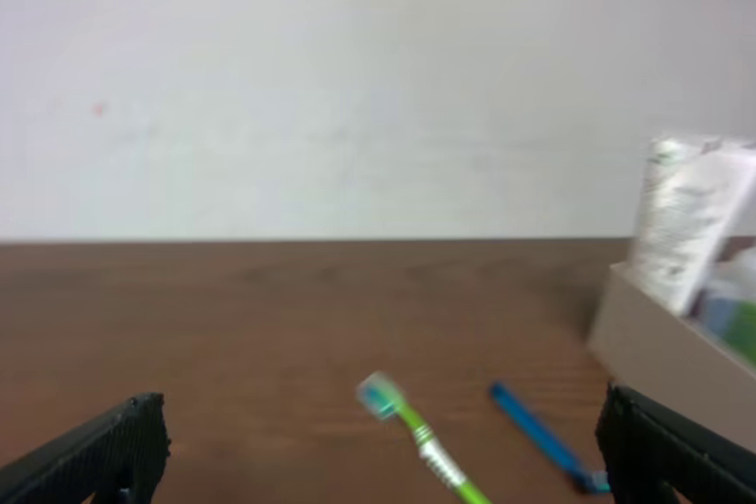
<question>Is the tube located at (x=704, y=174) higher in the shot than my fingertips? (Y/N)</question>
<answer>Y</answer>
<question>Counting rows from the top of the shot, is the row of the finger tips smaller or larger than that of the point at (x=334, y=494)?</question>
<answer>smaller</answer>
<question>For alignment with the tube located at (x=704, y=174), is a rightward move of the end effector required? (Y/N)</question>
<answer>Y</answer>
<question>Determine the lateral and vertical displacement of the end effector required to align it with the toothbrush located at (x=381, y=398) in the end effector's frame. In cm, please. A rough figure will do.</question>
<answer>1 centimeter right / 19 centimeters down</answer>
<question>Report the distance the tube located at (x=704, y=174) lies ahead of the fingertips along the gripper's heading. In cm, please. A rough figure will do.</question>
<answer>26 centimeters</answer>
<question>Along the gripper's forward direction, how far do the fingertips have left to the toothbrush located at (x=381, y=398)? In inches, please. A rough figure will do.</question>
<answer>8 inches</answer>
